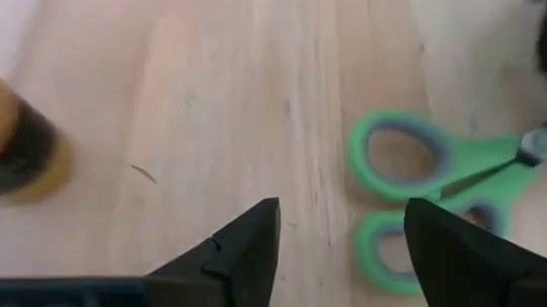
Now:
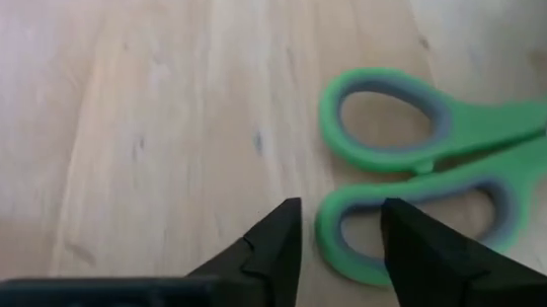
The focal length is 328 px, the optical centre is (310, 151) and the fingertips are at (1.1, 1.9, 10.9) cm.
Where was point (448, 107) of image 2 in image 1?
[448, 143]
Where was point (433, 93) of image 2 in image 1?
[436, 132]
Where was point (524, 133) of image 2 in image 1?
[501, 162]
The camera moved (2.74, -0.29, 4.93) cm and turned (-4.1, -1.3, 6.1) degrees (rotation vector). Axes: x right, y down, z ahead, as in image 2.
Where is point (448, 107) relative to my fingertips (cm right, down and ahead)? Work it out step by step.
Same point in image 1: (448, 143)
Lens distortion: small
Without the rotation = (448, 143) rotated by (4.1, 1.3, -6.1) degrees = (455, 104)
Shift in x = 455 − 448 = 7 px, too small to triangulate
Estimated depth ≈ 11.9 cm
Right of the camera = (x − centre x) × depth / focal length = (448 − 310) × 11.9 / 328 = 5.0 cm
Down from the camera = (y − centre y) × depth / focal length = (107 − 151) × 11.9 / 328 = -1.6 cm
From the fingertips = (right, down, depth) − fingertips = (5.0, -1.6, 11.9) − (1.1, 1.9, 10.9) = (3.9, -3.5, 1.0) cm
Between the fingers? no
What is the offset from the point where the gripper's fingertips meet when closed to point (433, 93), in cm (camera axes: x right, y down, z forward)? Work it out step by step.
Same point in image 1: (436, 132)
Lens distortion: small
Without the rotation = (436, 132) rotated by (4.1, 1.3, -6.1) degrees = (442, 94)
Shift in x = 442 − 433 = 9 px, too small to triangulate
Estimated depth ≈ 12.1 cm
Right of the camera = (x − centre x) × depth / focal length = (433 − 310) × 12.1 / 328 = 4.5 cm
Down from the camera = (y − centre y) × depth / focal length = (93 − 151) × 12.1 / 328 = -2.1 cm
From the fingertips = (right, down, depth) − fingertips = (4.5, -2.1, 12.1) − (1.1, 1.9, 10.9) = (3.4, -4.0, 1.2) cm
Between the fingers? no
